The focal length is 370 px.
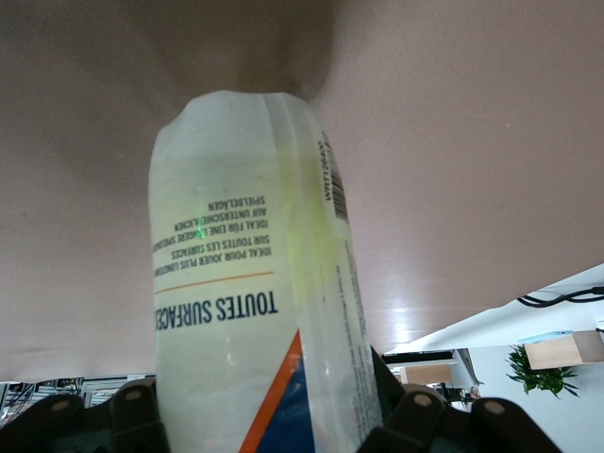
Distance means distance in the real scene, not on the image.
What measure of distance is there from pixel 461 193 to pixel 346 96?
13.0 centimetres

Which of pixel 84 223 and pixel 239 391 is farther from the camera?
pixel 84 223

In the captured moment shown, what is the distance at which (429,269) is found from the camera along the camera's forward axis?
0.399 meters

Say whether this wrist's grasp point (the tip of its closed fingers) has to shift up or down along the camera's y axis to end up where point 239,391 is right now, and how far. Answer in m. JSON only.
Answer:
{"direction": "up", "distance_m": 0.019}

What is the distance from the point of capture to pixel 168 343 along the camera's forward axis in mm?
108

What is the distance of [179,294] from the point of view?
0.107 m

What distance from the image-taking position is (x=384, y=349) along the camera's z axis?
107.5 cm

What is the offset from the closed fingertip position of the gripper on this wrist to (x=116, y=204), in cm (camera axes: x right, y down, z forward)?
(-10.8, -7.9, 6.4)

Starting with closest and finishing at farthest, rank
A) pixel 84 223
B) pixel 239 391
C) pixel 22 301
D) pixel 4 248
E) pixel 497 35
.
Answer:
pixel 239 391
pixel 497 35
pixel 84 223
pixel 4 248
pixel 22 301

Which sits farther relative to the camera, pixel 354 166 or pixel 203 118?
pixel 354 166

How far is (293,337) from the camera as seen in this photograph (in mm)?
102

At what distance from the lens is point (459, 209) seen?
27.2cm

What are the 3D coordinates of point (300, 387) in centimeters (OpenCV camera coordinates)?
(-0.1, 4.3, 9.9)

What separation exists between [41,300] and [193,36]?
39.2 cm

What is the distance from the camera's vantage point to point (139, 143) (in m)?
0.179

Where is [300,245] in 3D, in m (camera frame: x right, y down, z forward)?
(-0.001, 0.005, 0.109)

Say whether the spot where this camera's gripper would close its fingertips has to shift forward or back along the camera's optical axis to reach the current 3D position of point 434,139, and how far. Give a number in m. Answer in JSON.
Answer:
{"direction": "forward", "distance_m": 0.029}

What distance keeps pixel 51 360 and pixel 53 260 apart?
2.183ft

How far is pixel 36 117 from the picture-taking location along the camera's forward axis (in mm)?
158

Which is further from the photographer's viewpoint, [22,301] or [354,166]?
[22,301]

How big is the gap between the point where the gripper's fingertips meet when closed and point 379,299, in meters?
0.359

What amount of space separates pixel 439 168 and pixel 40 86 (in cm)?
20.1

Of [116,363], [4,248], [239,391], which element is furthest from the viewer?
[116,363]

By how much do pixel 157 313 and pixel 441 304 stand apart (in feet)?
1.733

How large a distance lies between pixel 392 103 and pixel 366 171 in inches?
2.16

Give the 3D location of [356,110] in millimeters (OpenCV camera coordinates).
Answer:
(24, -56, 170)

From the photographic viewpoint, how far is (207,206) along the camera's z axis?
10.8 centimetres
